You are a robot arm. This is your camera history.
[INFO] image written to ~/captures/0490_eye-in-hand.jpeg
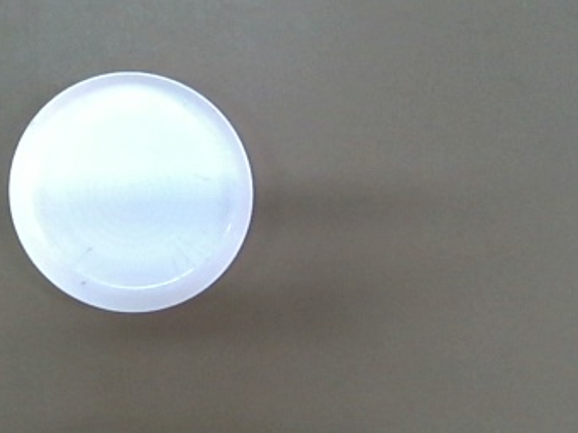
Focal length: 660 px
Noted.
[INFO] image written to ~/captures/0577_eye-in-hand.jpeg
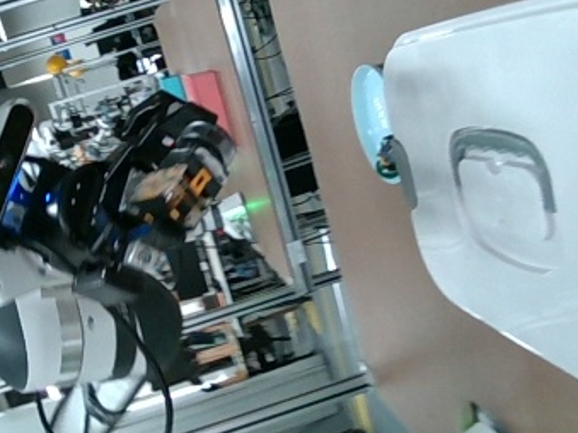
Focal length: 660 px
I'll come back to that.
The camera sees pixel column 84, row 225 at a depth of 46.0 centimeters.
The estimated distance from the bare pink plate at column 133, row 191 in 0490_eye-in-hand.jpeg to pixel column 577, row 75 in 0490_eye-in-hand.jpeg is 35.8 centimeters.
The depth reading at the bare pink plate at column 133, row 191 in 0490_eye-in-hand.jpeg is 50.3 centimeters.
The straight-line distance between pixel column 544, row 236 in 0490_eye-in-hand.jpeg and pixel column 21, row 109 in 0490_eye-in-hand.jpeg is 43.0 centimeters.
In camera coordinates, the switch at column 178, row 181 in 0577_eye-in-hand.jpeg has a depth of 48.5 centimeters.
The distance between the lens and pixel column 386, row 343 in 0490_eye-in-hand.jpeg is 56.2 centimeters.
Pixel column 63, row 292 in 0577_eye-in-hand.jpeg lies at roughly 45.8 centimeters from the camera.
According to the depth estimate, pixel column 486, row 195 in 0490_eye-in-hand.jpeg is 55.1 centimeters from the camera.
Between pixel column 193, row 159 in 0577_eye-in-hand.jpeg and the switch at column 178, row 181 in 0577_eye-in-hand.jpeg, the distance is 2.1 centimeters.
